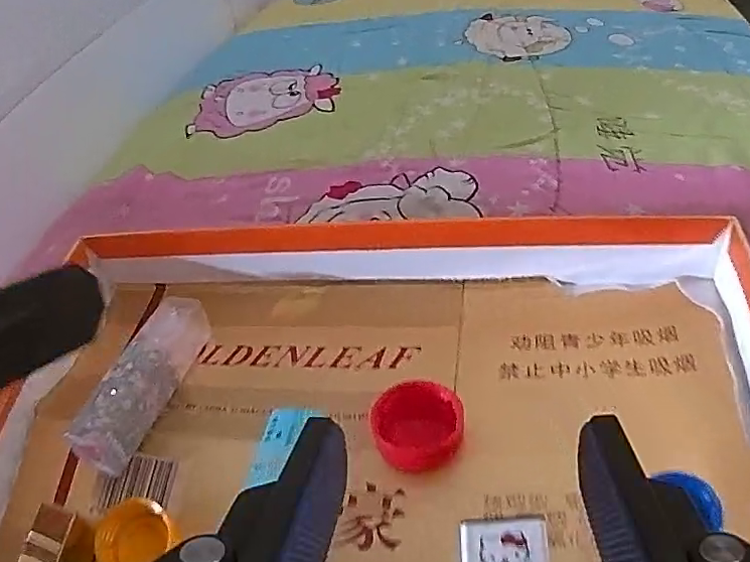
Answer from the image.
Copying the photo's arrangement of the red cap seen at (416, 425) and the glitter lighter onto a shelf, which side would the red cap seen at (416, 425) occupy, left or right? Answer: Right.
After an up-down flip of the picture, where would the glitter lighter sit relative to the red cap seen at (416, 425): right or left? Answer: Left.
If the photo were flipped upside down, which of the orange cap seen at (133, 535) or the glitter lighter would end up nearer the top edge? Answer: The orange cap.
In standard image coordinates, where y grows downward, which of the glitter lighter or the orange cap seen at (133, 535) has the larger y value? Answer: The orange cap.
